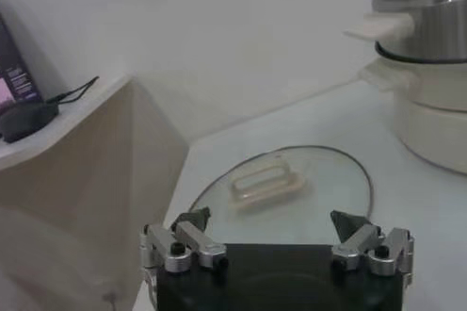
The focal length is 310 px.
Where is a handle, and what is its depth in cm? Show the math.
Position in the image: (384, 25)
Endpoints: (357, 27), (413, 27)
Span in pixels = 413 − 357 = 56 px
Real span ≈ 6.0 cm
Depth = focal length × real span / span in pixels = 310 × 6.0 / 56 = 33.2 cm
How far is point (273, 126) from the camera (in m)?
0.658
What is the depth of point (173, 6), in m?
0.632
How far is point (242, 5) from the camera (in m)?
0.633
